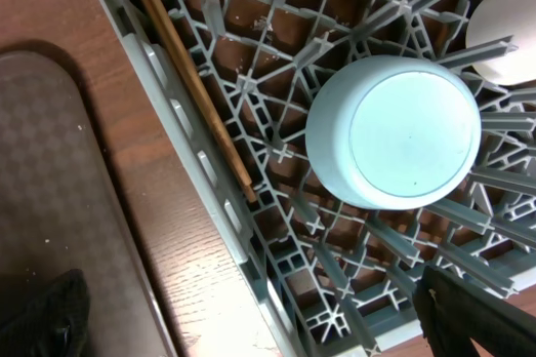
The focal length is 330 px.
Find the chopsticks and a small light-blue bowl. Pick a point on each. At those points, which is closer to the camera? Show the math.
Chopsticks: pixel (194, 89), depth ≈ 27.2 cm
Small light-blue bowl: pixel (394, 130), depth ≈ 21.2 cm
Depths: 21.2 < 27.2
Answer: small light-blue bowl
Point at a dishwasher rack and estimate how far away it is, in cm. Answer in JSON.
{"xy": [231, 223], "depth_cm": 22.1}
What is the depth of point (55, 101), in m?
0.295
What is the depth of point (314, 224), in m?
0.259
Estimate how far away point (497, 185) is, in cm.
27.3
